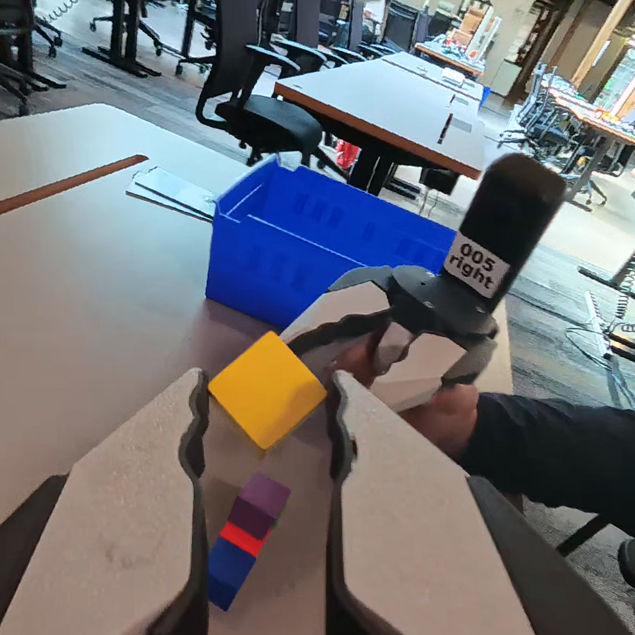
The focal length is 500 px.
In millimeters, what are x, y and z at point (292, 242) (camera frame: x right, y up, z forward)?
(-25, 61, 476)

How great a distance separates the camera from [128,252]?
550mm

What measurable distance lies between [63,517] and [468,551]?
6.6 centimetres

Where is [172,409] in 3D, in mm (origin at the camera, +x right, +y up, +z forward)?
(-33, -21, 108)

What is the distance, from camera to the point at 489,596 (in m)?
0.07

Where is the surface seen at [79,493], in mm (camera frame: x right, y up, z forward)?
(-42, -31, 81)

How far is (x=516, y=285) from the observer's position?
3.42 meters

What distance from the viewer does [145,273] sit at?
52.7cm

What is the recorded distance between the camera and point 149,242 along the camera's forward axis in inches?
23.09

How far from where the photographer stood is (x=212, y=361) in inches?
17.55

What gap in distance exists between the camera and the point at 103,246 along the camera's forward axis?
54.3 cm

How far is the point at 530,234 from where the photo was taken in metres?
0.31

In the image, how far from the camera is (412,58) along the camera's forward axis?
4621mm
